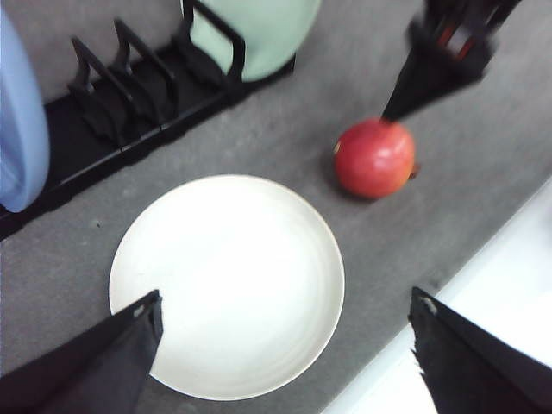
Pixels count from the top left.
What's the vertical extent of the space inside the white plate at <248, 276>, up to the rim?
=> 2 centimetres.
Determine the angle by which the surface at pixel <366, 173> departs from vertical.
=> 26 deg.
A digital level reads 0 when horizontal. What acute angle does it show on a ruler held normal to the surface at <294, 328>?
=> 76 deg.
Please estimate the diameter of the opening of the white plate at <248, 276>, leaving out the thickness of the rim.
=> 19 centimetres.
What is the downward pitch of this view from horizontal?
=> 61 deg.
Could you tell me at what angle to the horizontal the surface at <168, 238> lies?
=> 23 deg.
